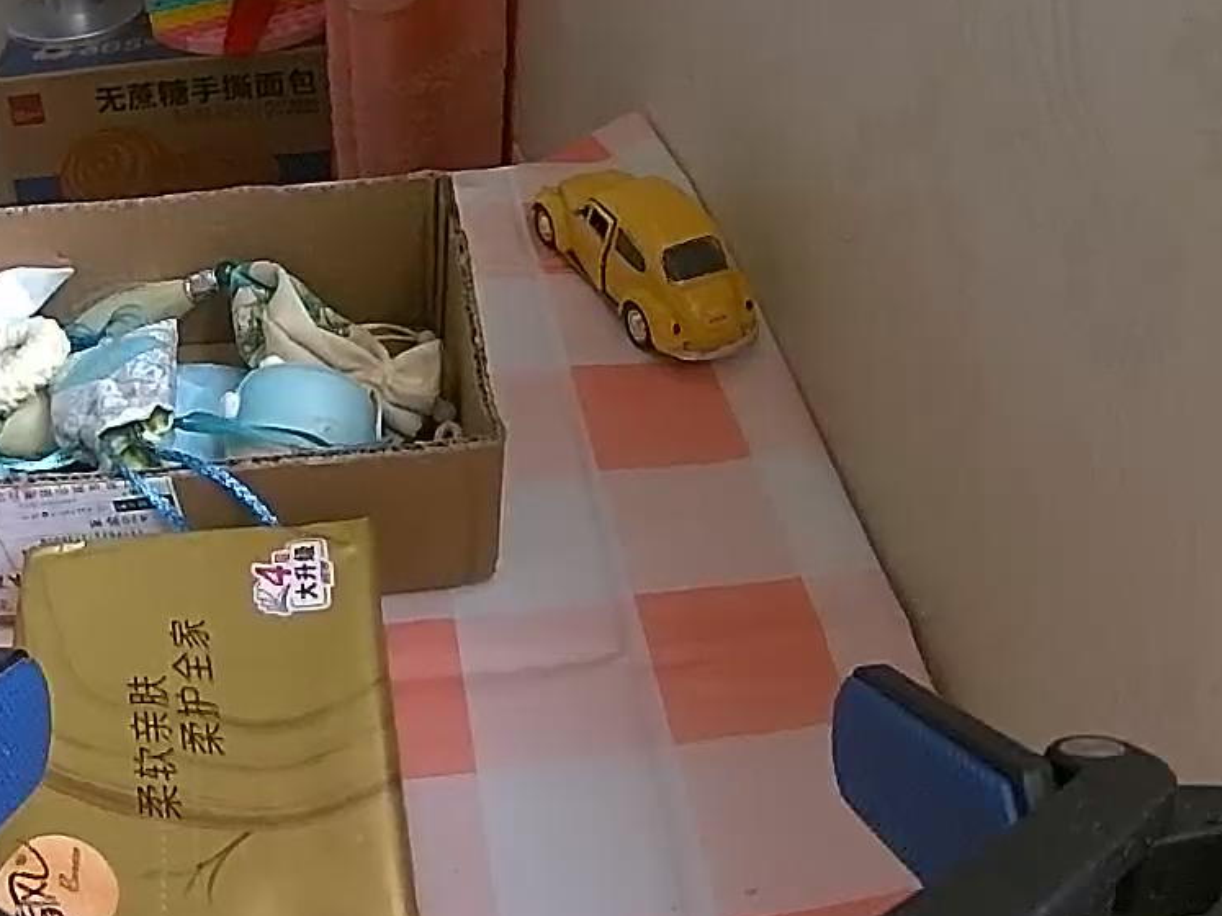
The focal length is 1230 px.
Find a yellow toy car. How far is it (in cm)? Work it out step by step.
Pixel: (655, 257)
Opposite edges: (607, 299), (702, 210)
Size in the image = √((702 - 607)² + (299 - 210)²) = 130 px
Real size ≈ 5.1 cm
Depth = focal length × real size / size in the image = 1230 × 5.1 / 130 = 48.3 cm
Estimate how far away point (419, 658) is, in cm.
35.6
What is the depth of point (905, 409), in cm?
36.6
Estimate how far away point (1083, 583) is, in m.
0.272
